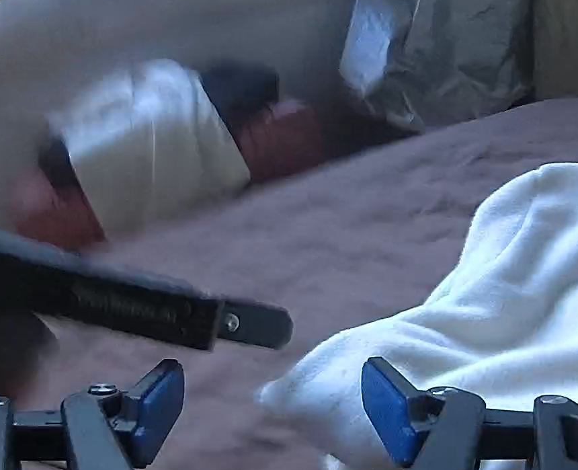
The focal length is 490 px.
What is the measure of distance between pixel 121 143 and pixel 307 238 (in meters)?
0.239

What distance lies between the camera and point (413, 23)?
0.822m

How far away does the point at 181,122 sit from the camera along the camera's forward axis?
21.08 inches

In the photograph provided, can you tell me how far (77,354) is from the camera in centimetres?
34.0

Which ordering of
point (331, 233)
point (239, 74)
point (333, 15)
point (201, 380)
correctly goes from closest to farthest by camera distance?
point (201, 380), point (331, 233), point (239, 74), point (333, 15)

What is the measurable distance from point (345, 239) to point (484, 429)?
344 millimetres

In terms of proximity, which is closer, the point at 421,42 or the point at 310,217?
the point at 310,217

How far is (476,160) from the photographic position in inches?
20.05

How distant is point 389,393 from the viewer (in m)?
0.106

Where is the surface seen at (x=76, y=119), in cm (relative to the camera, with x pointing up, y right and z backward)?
(13.7, -24.5, -54.1)

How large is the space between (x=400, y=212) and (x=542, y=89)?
2.272 ft

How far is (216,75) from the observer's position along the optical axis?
610 millimetres

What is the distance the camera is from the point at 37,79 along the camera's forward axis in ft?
2.250

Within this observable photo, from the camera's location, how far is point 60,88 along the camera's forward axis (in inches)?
27.78

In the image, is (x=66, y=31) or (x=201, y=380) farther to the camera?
(x=66, y=31)

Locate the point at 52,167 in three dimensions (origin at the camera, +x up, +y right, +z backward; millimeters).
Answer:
(79, -265, -520)

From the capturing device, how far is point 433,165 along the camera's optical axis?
0.515 meters

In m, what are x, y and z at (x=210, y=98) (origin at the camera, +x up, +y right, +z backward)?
(0.159, -0.090, -0.567)

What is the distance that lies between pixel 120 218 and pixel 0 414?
0.482 m

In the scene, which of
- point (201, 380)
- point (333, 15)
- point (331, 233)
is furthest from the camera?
point (333, 15)

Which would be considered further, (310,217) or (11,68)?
(11,68)

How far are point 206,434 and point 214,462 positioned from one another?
0.021m

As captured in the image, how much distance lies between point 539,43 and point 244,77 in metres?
0.653
